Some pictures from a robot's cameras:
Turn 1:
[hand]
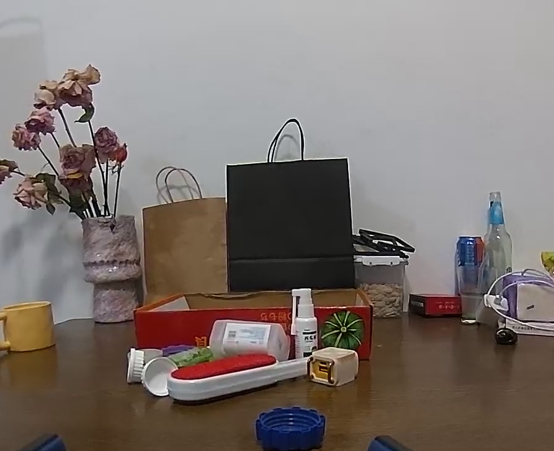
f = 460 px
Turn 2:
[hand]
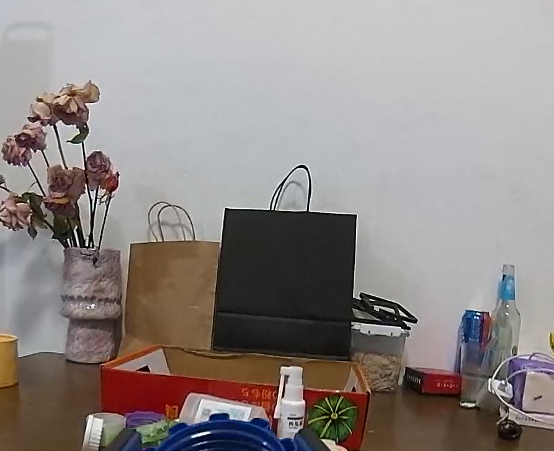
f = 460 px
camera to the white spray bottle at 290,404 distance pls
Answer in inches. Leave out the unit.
18.2

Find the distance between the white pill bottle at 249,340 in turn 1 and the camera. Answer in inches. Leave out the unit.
20.5

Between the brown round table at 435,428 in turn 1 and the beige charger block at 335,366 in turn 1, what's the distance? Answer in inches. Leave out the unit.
5.8

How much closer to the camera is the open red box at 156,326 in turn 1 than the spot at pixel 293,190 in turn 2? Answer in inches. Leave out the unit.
14.8

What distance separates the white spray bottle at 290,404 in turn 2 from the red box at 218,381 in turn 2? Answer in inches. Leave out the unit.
3.6

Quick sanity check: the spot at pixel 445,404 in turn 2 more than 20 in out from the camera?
yep

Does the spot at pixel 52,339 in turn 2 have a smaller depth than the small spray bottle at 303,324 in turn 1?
nope

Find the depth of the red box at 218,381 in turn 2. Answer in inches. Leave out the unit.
19.6

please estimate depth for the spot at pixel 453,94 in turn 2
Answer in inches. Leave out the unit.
38.4

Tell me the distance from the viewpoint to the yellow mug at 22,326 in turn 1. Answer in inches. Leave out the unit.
27.0

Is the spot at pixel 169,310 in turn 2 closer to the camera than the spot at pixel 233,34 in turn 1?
yep

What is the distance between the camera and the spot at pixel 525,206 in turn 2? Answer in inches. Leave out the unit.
36.6

